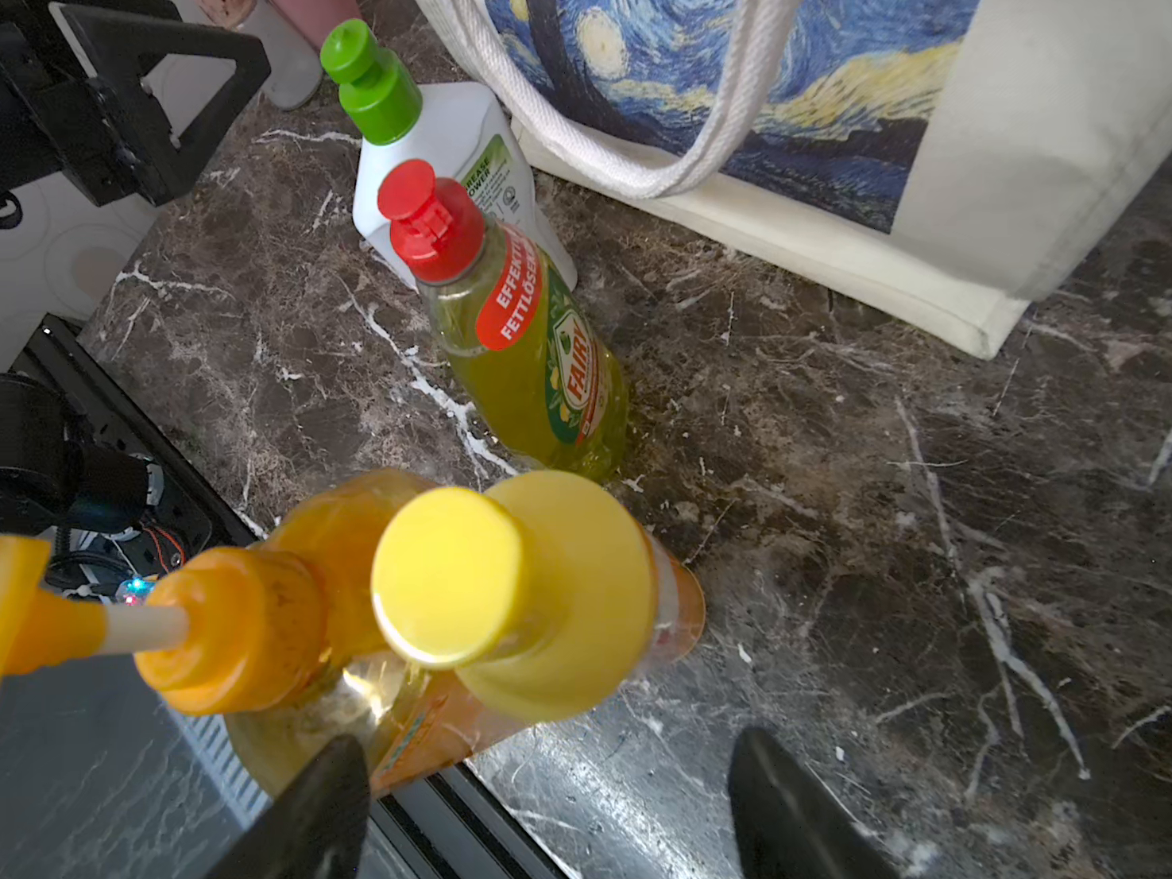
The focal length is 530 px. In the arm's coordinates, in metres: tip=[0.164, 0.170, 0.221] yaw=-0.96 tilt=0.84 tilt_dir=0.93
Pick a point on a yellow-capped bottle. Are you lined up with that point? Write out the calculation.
Yellow-capped bottle: pixel (514, 594)
Going straight down, the gripper lands at: (683, 685)
Error right in the picture ≈ 0.002 m
Error up in the picture ≈ 0.025 m
Picture right, in the arm's axes = (cos(yaw), sin(yaw)) = (cos(-0.96), sin(-0.96)) = (0.574, -0.819)
Picture up, in the arm's axes = (-sin(yaw), cos(yaw)) = (0.819, 0.574)
Move = error right × picture right + error up × picture up = 0.002 × (0.574, -0.819) + 0.025 × (0.819, 0.574) = (0.022, 0.013) m
Target = tip + move = (0.164, 0.170) + (0.022, 0.013) = (0.186, 0.183) m
Distance to move = √(0.022² + 0.013²) = 0.026 m
Lined up (within 0.02 m)? 0.026 ≥ 0.02, so no
